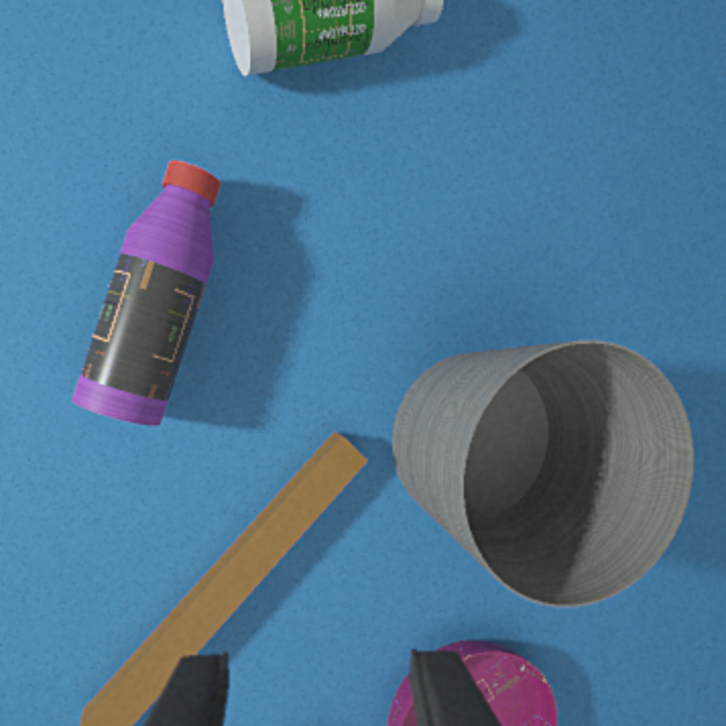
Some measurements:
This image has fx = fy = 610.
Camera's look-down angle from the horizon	71°
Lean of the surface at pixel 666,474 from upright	4°
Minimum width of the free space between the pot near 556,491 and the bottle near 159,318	14.4 cm
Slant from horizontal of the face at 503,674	0°
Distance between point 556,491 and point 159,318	28.6 cm
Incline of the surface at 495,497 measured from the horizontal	0°
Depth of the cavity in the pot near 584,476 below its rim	11.4 cm
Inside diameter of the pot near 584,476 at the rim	13.8 cm
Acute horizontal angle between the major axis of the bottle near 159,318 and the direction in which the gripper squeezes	71°
